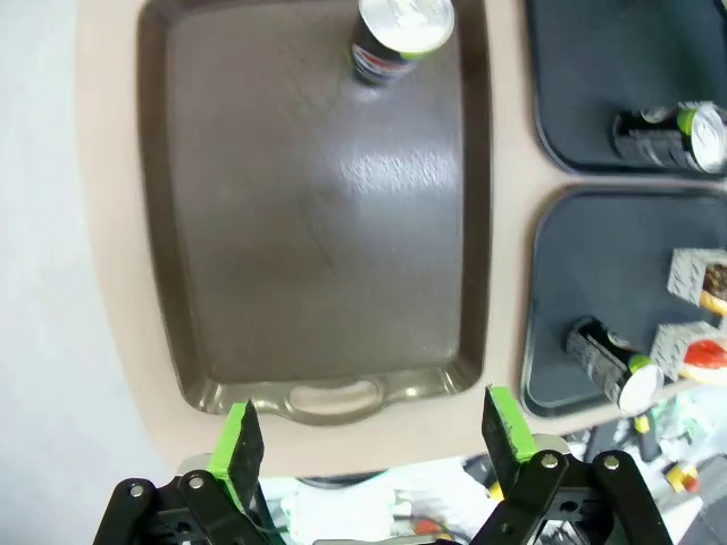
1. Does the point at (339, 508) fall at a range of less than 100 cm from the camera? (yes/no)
yes
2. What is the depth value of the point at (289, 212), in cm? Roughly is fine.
roughly 33 cm
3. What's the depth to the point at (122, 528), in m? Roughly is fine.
roughly 0.07 m
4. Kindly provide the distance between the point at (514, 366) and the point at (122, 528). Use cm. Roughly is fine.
roughly 41 cm
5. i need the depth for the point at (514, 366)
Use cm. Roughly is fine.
roughly 42 cm
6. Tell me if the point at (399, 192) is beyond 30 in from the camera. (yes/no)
no
